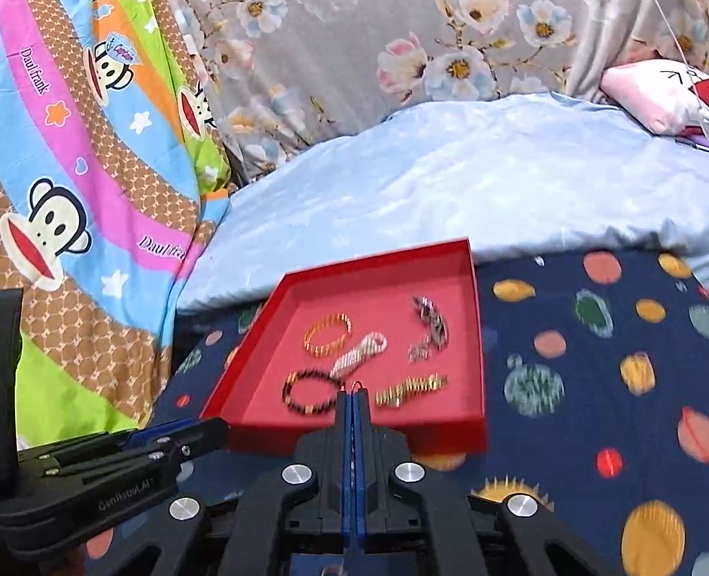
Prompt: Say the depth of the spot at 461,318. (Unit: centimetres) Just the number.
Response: 36.0

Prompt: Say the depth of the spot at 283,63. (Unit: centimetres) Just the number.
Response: 99.5

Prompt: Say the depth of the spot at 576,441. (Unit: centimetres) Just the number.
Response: 20.7

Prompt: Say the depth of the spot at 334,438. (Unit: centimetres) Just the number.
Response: 9.5

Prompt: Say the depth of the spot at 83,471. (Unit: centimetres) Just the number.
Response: 9.5

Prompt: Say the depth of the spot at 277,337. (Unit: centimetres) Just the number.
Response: 43.2

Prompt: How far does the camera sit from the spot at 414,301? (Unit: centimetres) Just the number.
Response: 38.2

